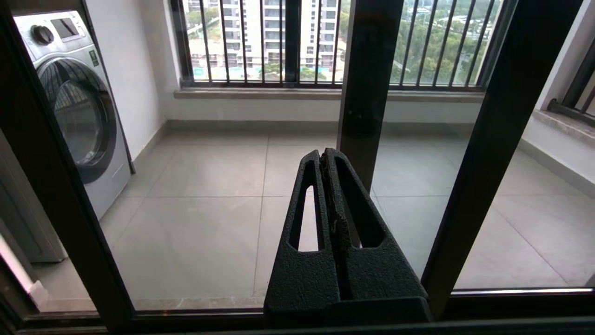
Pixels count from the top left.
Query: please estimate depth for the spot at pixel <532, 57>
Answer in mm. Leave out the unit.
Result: 425
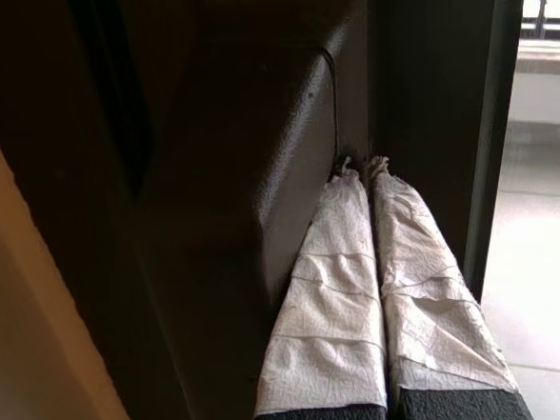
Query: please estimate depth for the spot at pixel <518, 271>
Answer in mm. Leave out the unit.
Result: 1623
